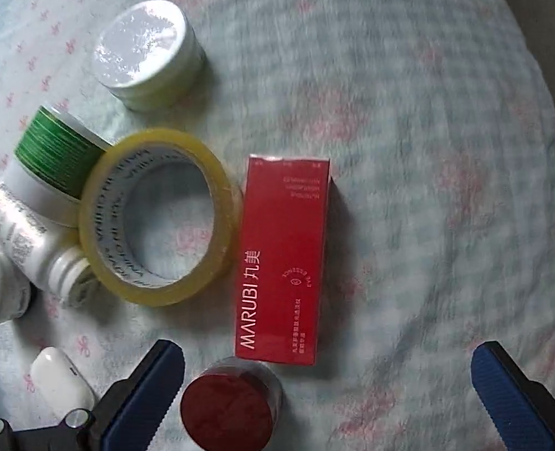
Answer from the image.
Given the yellow tape roll located at [158, 217] and the glossy red carton located at [282, 257], the farther one from the lens is the yellow tape roll.
Straight-line distance, the yellow tape roll located at [158, 217] to the glossy red carton located at [282, 257]: 3.9 inches.
The distance from the white-lidded jar located at [150, 54] to pixel [264, 270] is 6.2 inches.
The white-lidded jar located at [150, 54] sits 7.6 inches from the camera.
From pixel [254, 67] to pixel [520, 250] it is 9.3 inches.
In this image, the depth of pixel [264, 270] is roughly 7.0 inches.
Measured point to point, pixel [118, 124] and pixel [240, 127] are 3.9 inches apart.
The depth of pixel [118, 124] is 9.2 inches.
